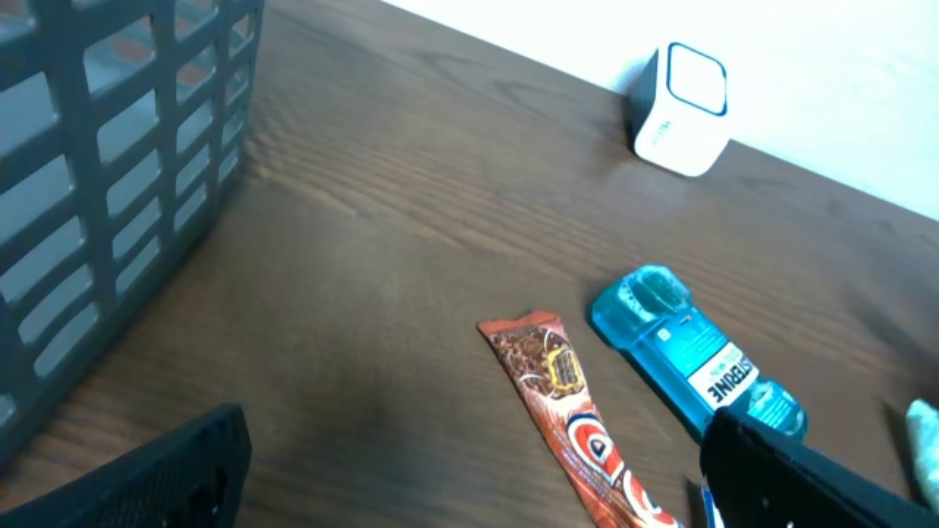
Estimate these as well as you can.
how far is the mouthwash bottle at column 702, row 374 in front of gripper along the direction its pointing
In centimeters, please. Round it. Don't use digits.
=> fifteen centimetres
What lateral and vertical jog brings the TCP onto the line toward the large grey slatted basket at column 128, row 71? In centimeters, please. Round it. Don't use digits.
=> left: nine centimetres / up: six centimetres
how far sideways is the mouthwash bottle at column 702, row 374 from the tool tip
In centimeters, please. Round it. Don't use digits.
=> right: thirteen centimetres
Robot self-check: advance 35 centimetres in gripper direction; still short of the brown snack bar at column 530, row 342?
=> no
